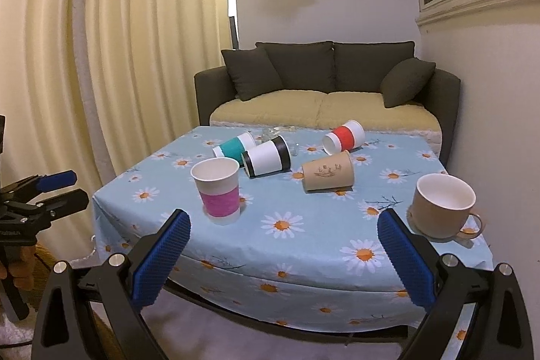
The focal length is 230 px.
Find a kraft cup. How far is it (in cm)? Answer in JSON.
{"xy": [330, 172], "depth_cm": 39.7}
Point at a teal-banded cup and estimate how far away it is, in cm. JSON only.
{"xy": [235, 147], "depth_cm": 50.6}
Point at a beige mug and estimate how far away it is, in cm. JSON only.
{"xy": [439, 193], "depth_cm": 28.9}
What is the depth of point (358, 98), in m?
1.20
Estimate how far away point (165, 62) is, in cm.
113.1
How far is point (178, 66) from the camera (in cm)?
123.3
